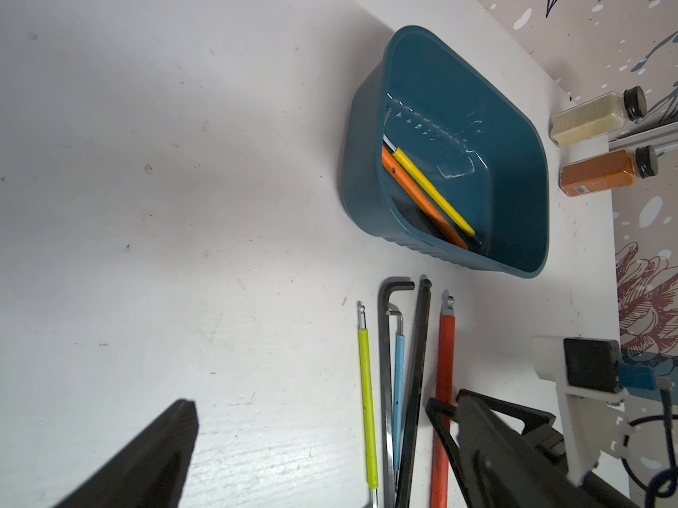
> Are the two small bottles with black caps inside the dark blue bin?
No, they are outside it.
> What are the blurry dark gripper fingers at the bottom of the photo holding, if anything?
Nothing, as far as can be seen.
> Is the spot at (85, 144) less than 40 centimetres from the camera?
yes
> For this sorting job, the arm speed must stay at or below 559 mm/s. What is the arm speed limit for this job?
The arm speed limit is 559 mm/s.
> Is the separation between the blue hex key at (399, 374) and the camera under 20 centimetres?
no
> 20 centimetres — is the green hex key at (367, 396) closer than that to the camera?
no
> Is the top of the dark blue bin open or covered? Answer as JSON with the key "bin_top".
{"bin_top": "open"}
